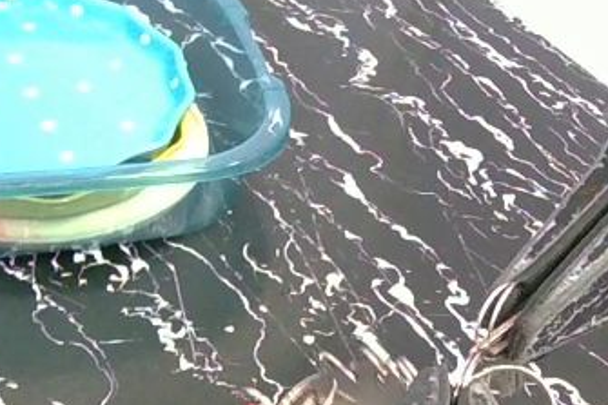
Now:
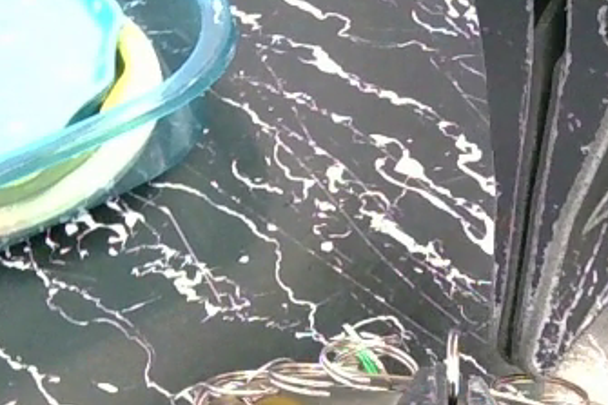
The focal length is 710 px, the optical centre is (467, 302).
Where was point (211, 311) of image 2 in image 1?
[183, 365]
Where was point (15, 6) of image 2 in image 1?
[103, 64]
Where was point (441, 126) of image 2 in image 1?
[439, 267]
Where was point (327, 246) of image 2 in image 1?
[309, 339]
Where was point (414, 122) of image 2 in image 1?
[416, 258]
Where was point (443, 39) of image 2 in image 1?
[459, 198]
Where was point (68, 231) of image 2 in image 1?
[75, 259]
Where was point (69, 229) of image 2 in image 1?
[77, 258]
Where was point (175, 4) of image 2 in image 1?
[235, 106]
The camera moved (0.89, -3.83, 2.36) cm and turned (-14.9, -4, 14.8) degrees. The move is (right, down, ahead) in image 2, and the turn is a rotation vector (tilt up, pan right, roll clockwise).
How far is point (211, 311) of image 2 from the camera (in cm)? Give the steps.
Match in image 1: (183, 365)
Lens distortion: small
Corrected for the turn = (183, 365) rotated by (14.9, 4, -14.8) degrees = (240, 245)
Disparity in y = 245 - 311 = -66 px
Pixels from centre = 245 - 302 = -57 px
Depth = (focal length * move down - pixels from centre * move ahead) / disparity = (710 * (-3.83) - (-57) * 2.36) / (-66) = (-2719.3 - (-134.52)) / (-66) = -2584.78 / (-66) = 39.2 cm
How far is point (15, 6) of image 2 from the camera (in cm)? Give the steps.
Match in image 1: (103, 64)
Lens distortion: too large to triangulate
Depth ~ 43.2 cm
